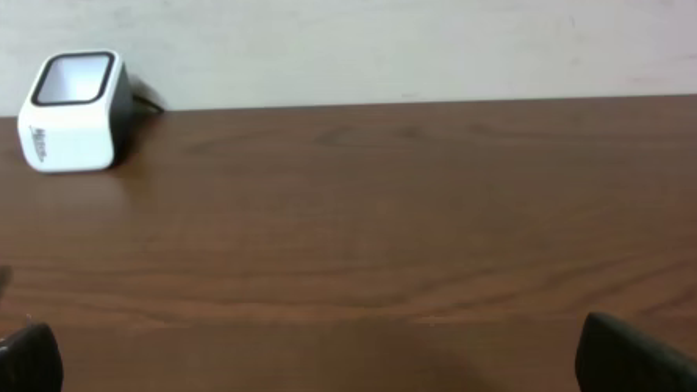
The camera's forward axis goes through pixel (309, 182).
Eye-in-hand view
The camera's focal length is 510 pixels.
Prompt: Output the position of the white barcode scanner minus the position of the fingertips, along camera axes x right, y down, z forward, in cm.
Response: (-21.8, -9.8, 37.8)

